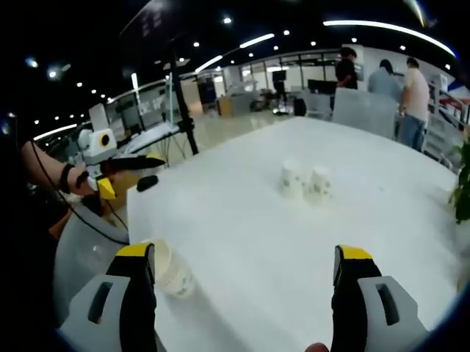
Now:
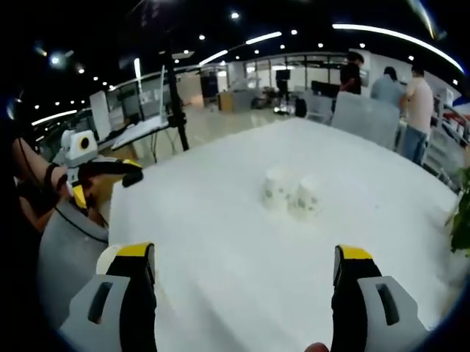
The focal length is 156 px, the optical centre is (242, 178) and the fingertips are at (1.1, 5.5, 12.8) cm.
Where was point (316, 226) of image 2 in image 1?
[330, 211]
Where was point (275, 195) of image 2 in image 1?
[292, 183]
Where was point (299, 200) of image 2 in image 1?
[314, 186]
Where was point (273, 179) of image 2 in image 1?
[289, 169]
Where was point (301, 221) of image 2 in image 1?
[316, 207]
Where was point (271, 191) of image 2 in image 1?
[288, 180]
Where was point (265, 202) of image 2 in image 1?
[283, 190]
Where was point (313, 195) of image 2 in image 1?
[327, 180]
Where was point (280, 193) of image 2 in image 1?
[297, 181]
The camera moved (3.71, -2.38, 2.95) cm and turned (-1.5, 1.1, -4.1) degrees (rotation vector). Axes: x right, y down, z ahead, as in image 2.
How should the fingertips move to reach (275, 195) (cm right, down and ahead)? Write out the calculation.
Same point in image 1: (292, 183)
Lens distortion: too large to triangulate
Estimated depth ≈ 30.9 cm
Right of the camera = (x − centre x) × depth / focal length = (275 − 242) × 30.9 / 156 = 6.5 cm
Down from the camera = (y − centre y) × depth / focal length = (195 − 178) × 30.9 / 156 = 3.4 cm
From the fingertips = (right, down, depth) − fingertips = (6.5, 3.4, 30.9) − (1.1, 5.5, 12.8) = (5.4, -2.1, 18.1) cm
Between the fingers? no
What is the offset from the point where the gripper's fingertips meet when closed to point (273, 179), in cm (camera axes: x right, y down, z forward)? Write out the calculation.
Same point in image 1: (289, 169)
Lens distortion: too large to triangulate
Estimated depth ≈ 30.2 cm
Right of the camera = (x − centre x) × depth / focal length = (273 − 242) × 30.2 / 156 = 6.0 cm
Down from the camera = (y − centre y) × depth / focal length = (179 − 178) × 30.2 / 156 = 0.2 cm
From the fingertips = (right, down, depth) − fingertips = (6.0, 0.2, 30.2) − (1.1, 5.5, 12.8) = (4.9, -5.3, 17.4) cm
Between the fingers? no
